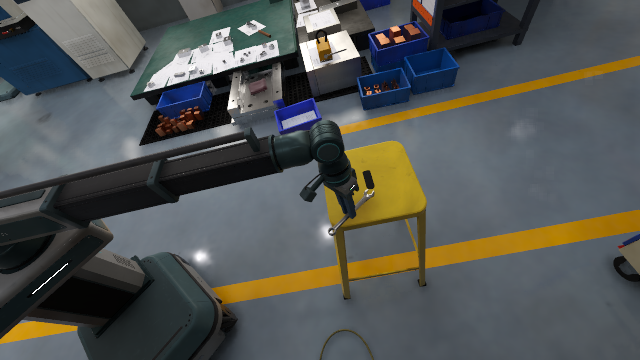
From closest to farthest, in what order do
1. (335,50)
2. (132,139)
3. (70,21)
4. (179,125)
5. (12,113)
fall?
1. (335,50)
2. (179,125)
3. (132,139)
4. (70,21)
5. (12,113)

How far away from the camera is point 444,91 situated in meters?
1.846

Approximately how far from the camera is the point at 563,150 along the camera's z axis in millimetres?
1393

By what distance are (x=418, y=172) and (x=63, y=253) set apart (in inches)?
59.60

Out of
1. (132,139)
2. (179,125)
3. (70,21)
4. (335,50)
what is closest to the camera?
(335,50)

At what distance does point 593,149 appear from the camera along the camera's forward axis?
1.362 meters

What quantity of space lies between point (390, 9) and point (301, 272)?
2.851 meters

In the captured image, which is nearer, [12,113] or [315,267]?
[315,267]

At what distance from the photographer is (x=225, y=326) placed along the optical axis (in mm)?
1135

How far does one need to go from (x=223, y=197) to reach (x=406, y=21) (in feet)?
7.908

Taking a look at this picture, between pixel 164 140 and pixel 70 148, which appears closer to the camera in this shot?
pixel 164 140

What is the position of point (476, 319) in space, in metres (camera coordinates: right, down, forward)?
(0.643, 0.573, 1.043)

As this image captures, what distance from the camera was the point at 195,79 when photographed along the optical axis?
2.308 metres

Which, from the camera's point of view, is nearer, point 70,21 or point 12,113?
point 70,21

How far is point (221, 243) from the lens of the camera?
149.2 centimetres

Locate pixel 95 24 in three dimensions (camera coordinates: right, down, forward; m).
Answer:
(-2.403, -1.664, 2.718)

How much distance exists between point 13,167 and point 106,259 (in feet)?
8.480

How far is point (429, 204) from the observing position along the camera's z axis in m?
1.370

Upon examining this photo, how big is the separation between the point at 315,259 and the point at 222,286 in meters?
0.513

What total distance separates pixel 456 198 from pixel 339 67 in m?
1.261

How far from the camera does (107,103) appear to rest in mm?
2809

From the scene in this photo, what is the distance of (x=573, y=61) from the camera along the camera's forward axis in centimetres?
175.9

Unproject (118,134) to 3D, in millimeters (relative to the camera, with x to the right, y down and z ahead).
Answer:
(-1904, -430, 2399)
